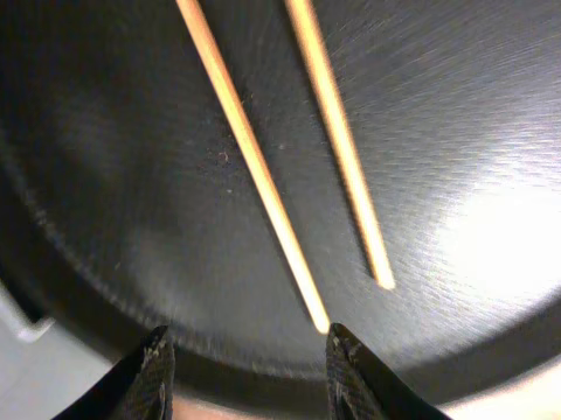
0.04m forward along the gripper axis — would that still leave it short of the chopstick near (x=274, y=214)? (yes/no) yes
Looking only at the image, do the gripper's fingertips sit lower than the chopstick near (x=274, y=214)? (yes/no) yes
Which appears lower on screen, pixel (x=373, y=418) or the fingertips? pixel (x=373, y=418)
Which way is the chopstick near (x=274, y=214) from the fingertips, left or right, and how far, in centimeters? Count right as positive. 1.0
